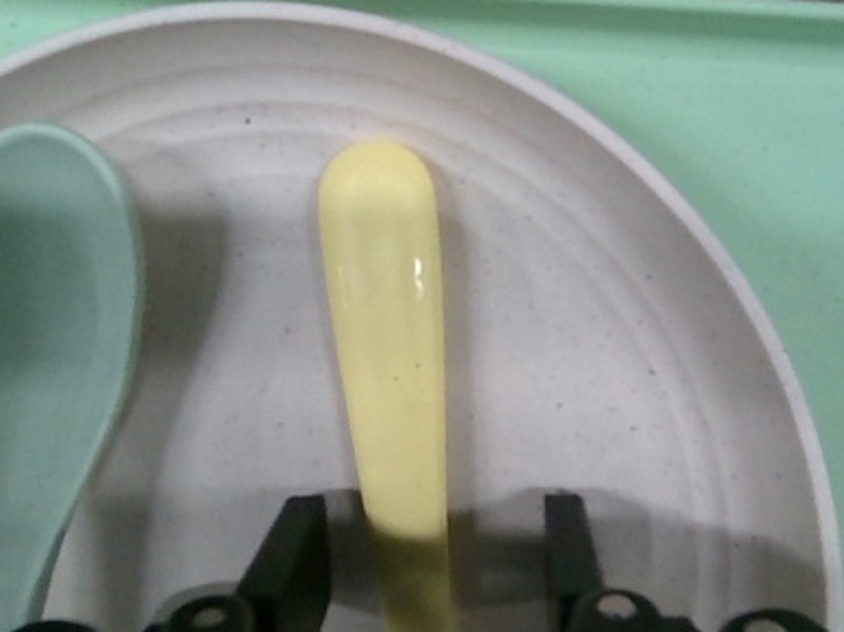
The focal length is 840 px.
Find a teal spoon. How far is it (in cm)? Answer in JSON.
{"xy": [44, 247], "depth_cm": 14.8}
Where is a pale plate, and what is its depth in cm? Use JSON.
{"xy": [622, 373], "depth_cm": 16.0}
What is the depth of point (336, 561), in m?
0.160
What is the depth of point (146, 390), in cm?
16.5
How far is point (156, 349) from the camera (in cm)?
16.5
